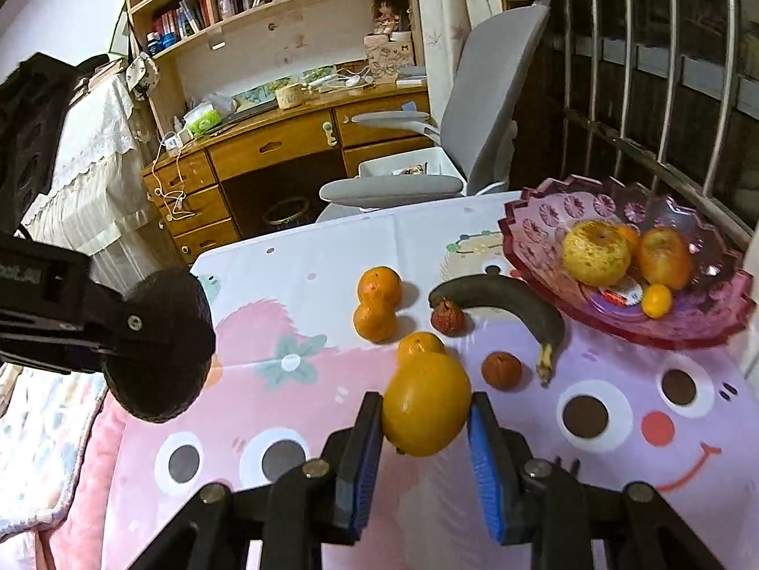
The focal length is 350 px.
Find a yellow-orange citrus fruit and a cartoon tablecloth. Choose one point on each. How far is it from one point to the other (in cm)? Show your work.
Yellow-orange citrus fruit: at (427, 403), depth ≈ 10.7 cm
Cartoon tablecloth: at (623, 477), depth ≈ 20.5 cm
Offset across the image ≈ 17.2 cm
Depth offset = 20.5 − 10.7 = 9.8 cm
Straight-line distance = √(offset across the image² + depth offset²) = √(17.2² + 9.8²) = 19.8 cm
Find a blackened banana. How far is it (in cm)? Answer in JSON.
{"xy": [509, 303], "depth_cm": 32.1}
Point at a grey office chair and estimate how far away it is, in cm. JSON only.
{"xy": [481, 118], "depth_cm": 60.2}
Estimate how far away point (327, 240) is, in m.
0.462
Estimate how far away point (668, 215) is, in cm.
34.2
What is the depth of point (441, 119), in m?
0.933
